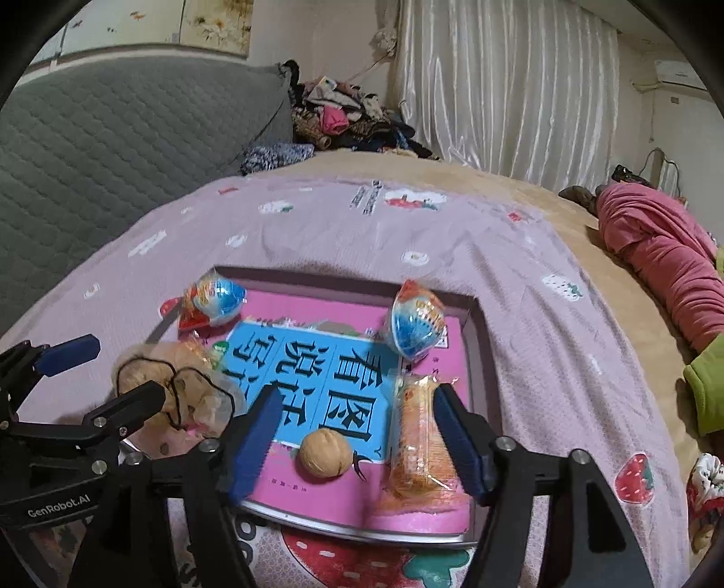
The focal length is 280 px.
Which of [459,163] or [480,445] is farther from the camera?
[459,163]

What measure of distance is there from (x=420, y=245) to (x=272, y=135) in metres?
1.188

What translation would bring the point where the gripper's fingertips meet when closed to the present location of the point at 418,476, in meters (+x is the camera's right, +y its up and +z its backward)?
(0.033, -0.056, -0.010)

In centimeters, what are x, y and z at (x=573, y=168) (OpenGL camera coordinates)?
(200.7, 138.5, -173.6)

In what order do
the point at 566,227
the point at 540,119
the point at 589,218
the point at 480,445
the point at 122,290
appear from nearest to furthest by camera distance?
the point at 480,445 < the point at 122,290 < the point at 566,227 < the point at 589,218 < the point at 540,119

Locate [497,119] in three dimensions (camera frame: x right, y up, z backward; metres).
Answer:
(1.136, 1.621, -1.651)

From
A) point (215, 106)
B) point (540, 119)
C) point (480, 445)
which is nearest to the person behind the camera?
point (480, 445)

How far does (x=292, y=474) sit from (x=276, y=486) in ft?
0.047

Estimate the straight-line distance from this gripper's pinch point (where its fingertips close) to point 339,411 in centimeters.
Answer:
8.1

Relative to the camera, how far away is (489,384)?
0.198 m

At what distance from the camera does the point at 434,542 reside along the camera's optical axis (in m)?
0.120

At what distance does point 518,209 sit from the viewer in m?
0.612

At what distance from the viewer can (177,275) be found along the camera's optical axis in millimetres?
327

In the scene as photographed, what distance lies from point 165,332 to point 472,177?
1.157 meters

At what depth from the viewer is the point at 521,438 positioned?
175 millimetres

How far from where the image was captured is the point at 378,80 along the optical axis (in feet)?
5.645

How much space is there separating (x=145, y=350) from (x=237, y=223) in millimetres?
357

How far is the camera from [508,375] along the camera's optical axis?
222 millimetres

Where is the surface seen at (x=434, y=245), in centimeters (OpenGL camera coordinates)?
(11.0, 10.5, -39.0)

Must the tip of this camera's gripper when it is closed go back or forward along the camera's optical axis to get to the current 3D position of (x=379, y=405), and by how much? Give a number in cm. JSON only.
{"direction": "forward", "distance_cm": 7.6}

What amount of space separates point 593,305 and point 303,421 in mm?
417

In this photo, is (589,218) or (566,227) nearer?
(566,227)

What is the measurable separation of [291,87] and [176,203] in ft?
4.091

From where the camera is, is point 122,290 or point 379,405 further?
point 122,290

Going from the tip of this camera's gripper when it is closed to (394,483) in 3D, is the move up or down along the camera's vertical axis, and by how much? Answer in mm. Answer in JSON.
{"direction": "down", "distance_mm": 68}

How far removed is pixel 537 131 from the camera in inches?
64.02

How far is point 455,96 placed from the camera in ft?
5.189
